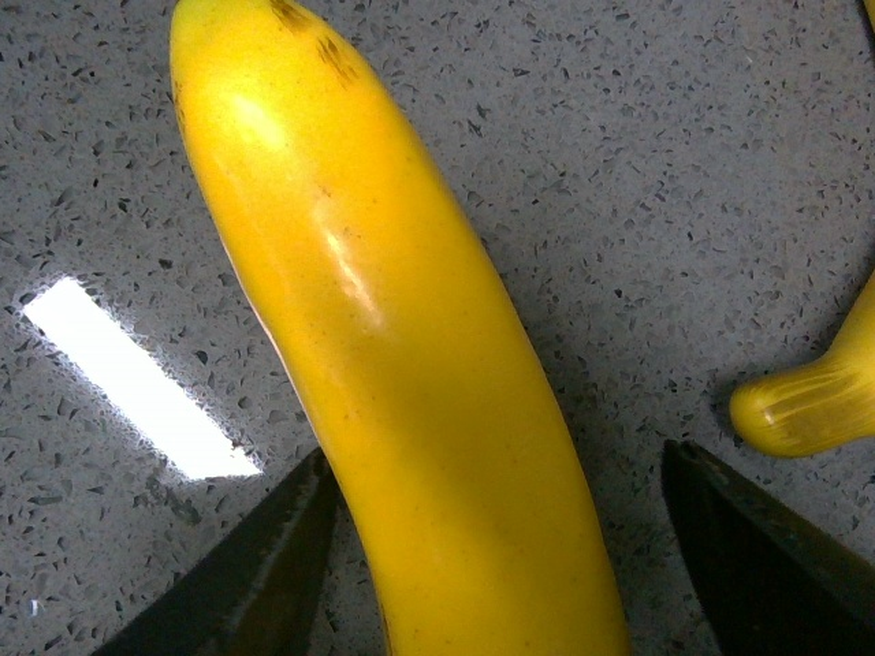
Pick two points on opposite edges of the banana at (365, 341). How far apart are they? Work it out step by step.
Actual size ≈ 3.5 cm
Edge pixels: (289, 373), (502, 287)
Apparent size = sqrt((502 - 289)^2 + (373 - 287)^2) = 230 px
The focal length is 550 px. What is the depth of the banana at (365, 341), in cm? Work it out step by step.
Distance = focal length * actual size / apparent size = 550 * 3.5 / 230 = 8.4 cm
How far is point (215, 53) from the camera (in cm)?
7.6
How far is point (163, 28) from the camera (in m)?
0.113
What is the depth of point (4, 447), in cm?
9.9
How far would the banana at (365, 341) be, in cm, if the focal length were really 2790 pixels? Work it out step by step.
Distance = focal length * actual size / apparent size = 2790 * 3.5 / 230 = 42.5 cm
